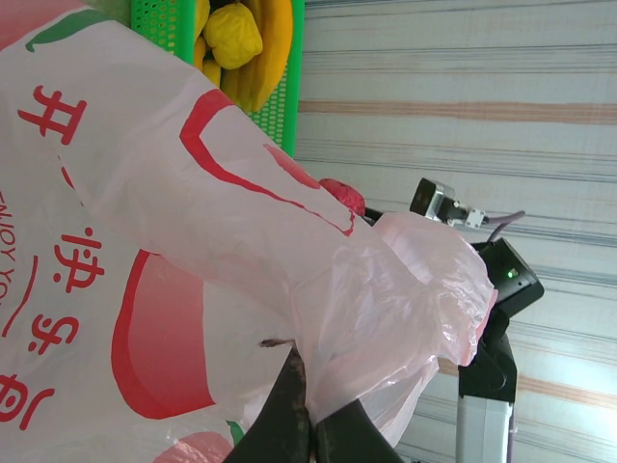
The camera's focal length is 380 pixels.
closer to camera (point (459, 105) vs point (276, 70)) = point (276, 70)
sensor-to-point (503, 122) distance = 720 mm
point (575, 371) depth (from camera) = 708 mm
